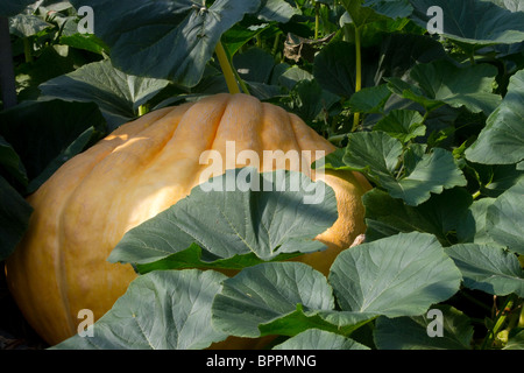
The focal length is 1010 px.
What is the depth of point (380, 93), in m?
2.447
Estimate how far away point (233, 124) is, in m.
2.269
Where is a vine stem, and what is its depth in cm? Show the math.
Pixel: (358, 74)
Edges: (354, 131), (358, 27)
Apparent size = √((358 − 354)² + (131 − 27)²) = 104 px
Real size ≈ 27.3 cm
Distance from the camera = focal length × real size / apparent size = 1010 × 27.3 / 104 = 265.1 cm
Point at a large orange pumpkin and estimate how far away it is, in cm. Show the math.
Pixel: (142, 195)
Edges: (9, 268), (306, 125)
Apparent size = √((306 − 9)² + (268 − 125)²) = 330 px
Real size ≈ 71.3 cm
Distance from the camera = focal length × real size / apparent size = 1010 × 71.3 / 330 = 218.2 cm
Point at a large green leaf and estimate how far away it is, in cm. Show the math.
Pixel: (235, 219)
Edges: (117, 245), (335, 201)
Apparent size = √((335 − 117)² + (245 − 201)²) = 222 px
Real size ≈ 43.6 cm
Distance from the camera = focal length × real size / apparent size = 1010 × 43.6 / 222 = 198.4 cm
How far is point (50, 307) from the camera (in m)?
2.146
